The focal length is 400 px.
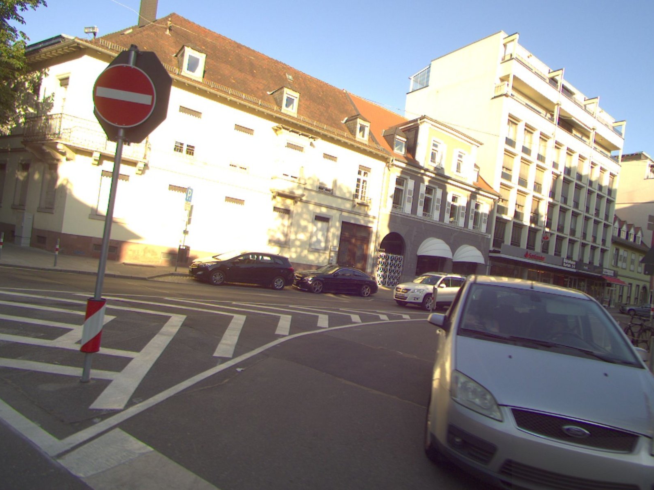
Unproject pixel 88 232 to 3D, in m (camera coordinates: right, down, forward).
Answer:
(-10.03, -0.48, 17.78)

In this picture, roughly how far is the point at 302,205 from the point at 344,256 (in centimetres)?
438

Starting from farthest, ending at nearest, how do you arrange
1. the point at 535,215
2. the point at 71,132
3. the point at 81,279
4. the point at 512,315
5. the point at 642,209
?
the point at 642,209 > the point at 535,215 > the point at 71,132 > the point at 81,279 > the point at 512,315

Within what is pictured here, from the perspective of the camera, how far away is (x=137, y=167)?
18.0m

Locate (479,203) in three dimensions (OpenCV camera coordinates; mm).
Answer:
(12562, -3295, 32442)

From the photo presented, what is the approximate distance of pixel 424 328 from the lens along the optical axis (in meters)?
11.6

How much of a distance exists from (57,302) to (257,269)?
9309mm

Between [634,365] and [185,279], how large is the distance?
15.8 metres

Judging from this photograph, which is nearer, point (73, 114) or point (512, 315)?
point (512, 315)

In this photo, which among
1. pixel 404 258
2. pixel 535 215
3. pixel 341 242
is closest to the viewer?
pixel 341 242

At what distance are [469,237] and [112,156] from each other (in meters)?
25.0

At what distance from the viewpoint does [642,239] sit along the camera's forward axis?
55.3 m

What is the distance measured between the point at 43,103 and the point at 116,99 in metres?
19.2

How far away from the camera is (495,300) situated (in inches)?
183

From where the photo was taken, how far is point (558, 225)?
39316 mm

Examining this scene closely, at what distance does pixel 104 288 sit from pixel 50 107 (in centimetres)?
1208

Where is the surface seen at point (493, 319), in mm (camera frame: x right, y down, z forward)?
(2016, 865, 4748)

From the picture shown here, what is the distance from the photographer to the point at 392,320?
1221 centimetres

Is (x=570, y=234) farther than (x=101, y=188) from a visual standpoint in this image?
Yes

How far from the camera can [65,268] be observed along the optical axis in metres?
14.5

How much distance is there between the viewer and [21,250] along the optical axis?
1750cm

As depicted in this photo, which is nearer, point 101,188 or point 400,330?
point 400,330

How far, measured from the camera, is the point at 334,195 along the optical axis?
80.3 ft
